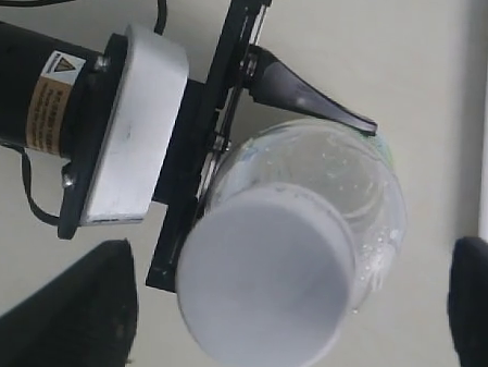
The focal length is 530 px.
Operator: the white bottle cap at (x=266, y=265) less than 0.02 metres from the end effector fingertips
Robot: yes
